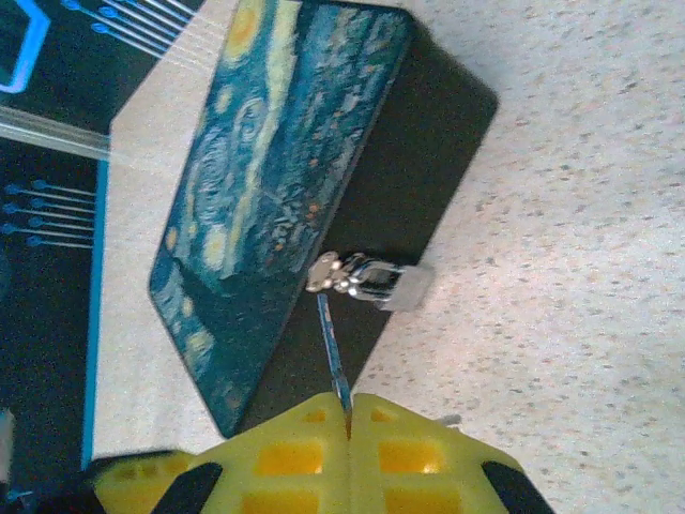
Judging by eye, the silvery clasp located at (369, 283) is 0.229 meters from the camera.
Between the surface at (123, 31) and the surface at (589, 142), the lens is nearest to the surface at (589, 142).
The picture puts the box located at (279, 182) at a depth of 0.227 meters.
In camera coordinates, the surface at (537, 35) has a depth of 0.222 meters.
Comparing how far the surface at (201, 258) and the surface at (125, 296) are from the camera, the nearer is the surface at (201, 258).
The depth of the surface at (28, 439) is 0.706 meters.
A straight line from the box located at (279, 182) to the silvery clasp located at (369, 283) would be 0.073 meters long.
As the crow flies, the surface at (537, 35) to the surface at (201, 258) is 0.241 meters.
